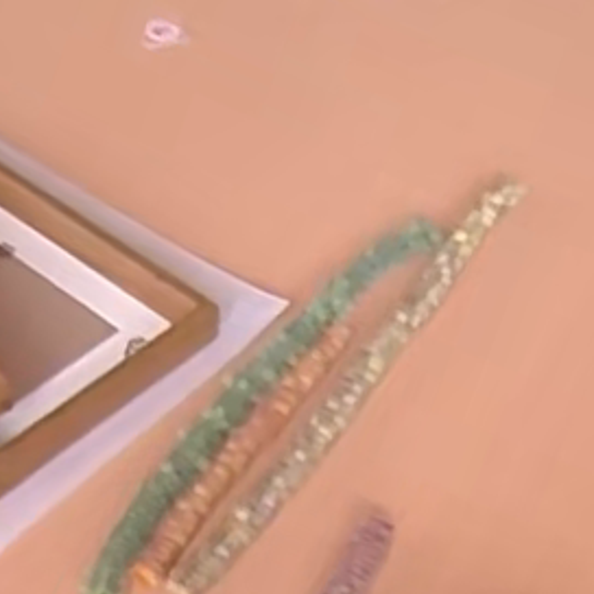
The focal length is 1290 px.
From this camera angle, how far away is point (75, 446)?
1.948 feet

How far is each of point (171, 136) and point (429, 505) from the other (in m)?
0.323

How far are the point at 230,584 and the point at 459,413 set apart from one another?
15.3 cm

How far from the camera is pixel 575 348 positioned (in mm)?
682

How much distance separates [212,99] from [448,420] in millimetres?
297

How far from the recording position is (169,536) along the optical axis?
556mm

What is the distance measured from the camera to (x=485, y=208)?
2.404ft

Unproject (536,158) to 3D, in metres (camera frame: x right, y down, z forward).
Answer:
(0.143, -0.082, 0.778)

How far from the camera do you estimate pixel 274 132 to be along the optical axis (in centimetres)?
80.4

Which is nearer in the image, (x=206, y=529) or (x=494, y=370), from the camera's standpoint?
(x=206, y=529)

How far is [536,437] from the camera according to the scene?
62.5 cm

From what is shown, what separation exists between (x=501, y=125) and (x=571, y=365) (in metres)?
0.190

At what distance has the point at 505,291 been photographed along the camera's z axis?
704mm

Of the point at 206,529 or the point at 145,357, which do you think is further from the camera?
the point at 145,357

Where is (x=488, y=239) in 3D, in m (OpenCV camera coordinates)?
(0.107, -0.032, 0.727)

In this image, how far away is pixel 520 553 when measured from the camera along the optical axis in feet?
1.862

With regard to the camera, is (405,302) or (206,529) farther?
(405,302)

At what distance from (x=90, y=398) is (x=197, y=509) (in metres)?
0.081

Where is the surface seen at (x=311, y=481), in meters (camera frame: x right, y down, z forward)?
(0.007, 0.085, 0.585)

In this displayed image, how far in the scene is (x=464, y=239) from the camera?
70.9 centimetres

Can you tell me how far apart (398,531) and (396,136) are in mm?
299
